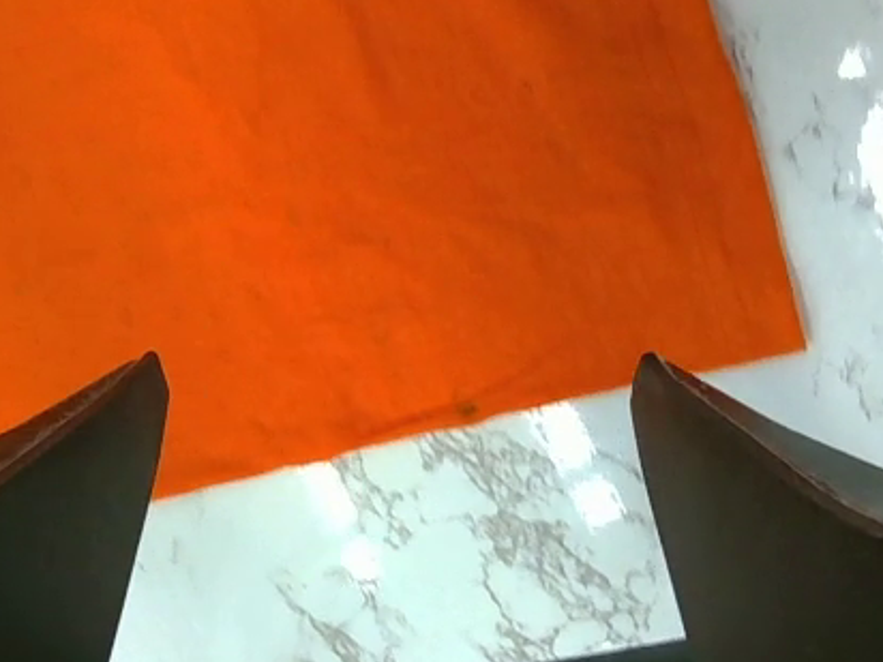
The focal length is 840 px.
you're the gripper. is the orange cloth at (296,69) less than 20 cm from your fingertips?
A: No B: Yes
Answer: B
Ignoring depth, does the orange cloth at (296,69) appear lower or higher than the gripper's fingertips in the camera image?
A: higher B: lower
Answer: A
